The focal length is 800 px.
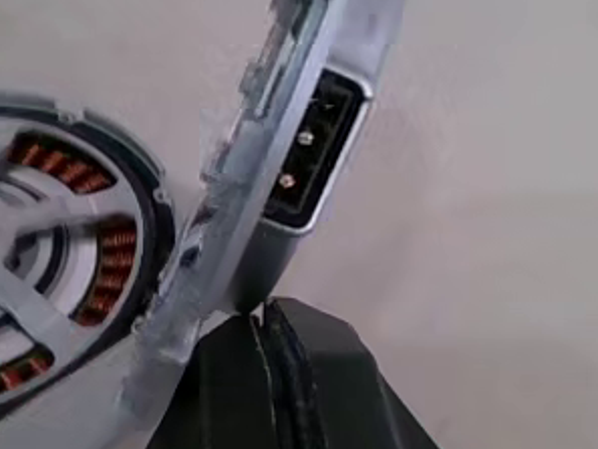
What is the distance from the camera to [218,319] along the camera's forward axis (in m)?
0.091

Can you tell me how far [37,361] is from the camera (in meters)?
0.142

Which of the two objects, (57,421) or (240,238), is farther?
(57,421)

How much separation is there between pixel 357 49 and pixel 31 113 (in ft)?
0.389

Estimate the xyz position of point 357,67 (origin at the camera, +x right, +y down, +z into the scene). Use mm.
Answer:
(6, -16, 86)

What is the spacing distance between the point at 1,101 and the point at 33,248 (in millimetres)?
46

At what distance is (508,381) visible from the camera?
16.4 cm

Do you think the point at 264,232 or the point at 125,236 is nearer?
the point at 264,232

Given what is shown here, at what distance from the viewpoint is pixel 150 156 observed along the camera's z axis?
180 mm

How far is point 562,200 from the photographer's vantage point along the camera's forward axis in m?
0.203

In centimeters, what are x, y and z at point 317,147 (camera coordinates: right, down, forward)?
(0.2, -0.8, 8.7)

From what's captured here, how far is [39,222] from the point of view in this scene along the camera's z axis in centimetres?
16.0

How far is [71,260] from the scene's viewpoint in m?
0.157

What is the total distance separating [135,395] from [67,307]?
0.050 m

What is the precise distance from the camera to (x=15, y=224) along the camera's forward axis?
0.518 feet

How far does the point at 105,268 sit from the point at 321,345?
0.291ft

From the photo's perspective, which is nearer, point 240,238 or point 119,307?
point 240,238

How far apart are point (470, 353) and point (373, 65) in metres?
0.095

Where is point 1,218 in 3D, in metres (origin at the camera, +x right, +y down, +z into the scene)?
(-0.061, -0.001, 0.158)

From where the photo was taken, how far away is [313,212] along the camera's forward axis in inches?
3.50

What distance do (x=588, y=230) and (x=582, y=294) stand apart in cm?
2.1
